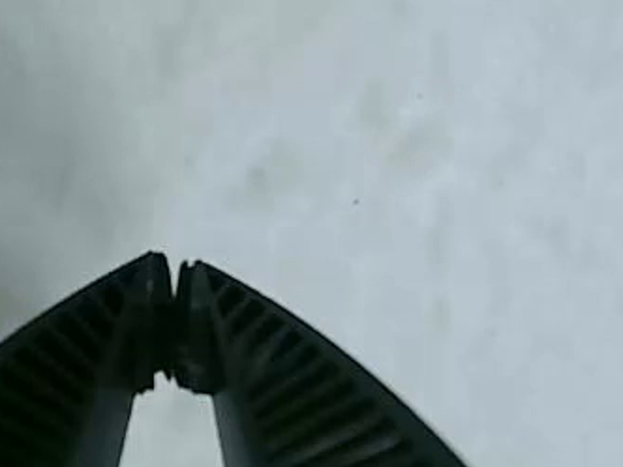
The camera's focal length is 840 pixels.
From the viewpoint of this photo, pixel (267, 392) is 0.10 metres away.
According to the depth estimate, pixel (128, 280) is 0.12 metres from the camera.
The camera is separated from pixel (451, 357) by 0.20 metres.
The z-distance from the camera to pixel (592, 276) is 0.22 metres.
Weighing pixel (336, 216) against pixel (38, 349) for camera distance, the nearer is pixel (38, 349).
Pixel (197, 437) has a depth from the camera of 0.17 metres.
